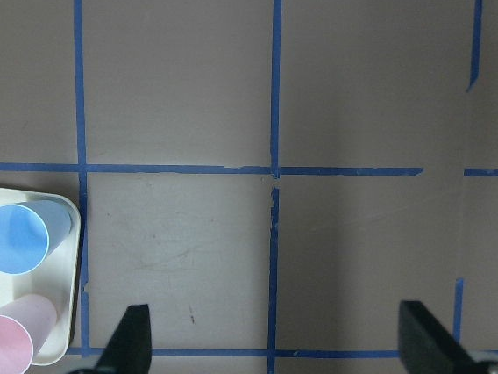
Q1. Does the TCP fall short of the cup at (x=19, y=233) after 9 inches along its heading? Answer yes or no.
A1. yes

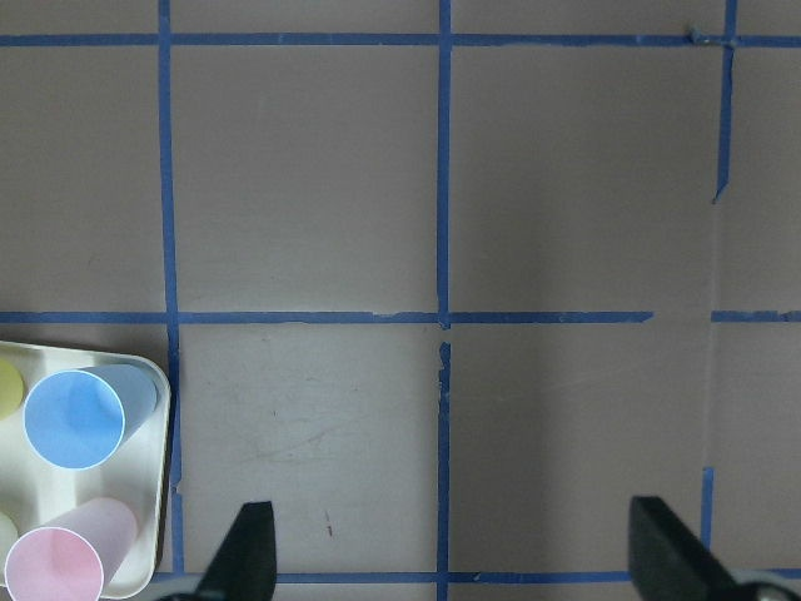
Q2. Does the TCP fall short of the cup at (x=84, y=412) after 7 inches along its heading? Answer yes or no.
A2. yes

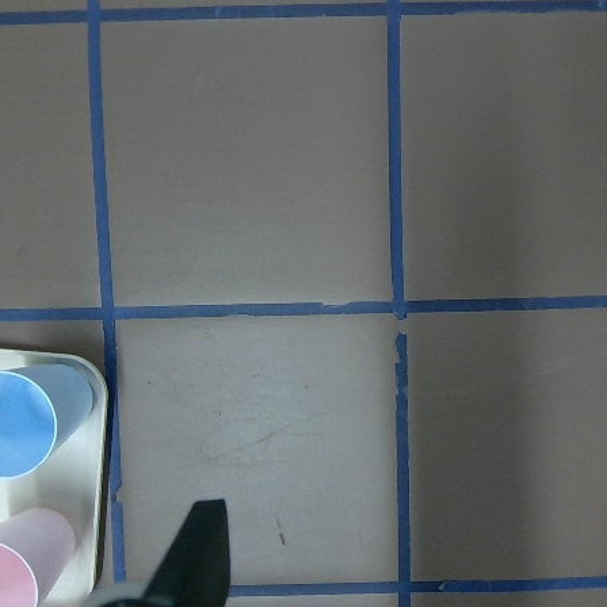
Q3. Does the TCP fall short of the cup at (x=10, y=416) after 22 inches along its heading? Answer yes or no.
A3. no

